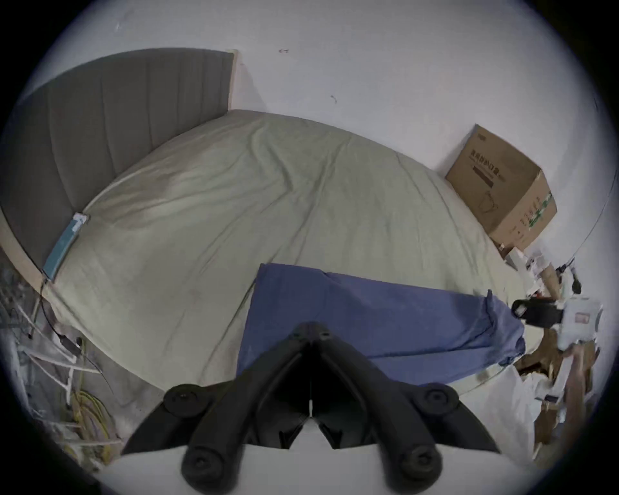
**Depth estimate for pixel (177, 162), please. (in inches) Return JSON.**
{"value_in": 14.0}

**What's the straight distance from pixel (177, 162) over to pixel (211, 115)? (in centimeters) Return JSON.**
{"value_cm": 50.7}

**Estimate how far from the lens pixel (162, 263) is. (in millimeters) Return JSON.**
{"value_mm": 200}

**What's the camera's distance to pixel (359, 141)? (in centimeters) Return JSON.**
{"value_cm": 80.5}

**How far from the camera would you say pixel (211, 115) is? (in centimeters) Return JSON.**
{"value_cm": 63.2}

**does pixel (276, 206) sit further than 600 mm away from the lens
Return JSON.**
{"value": false}

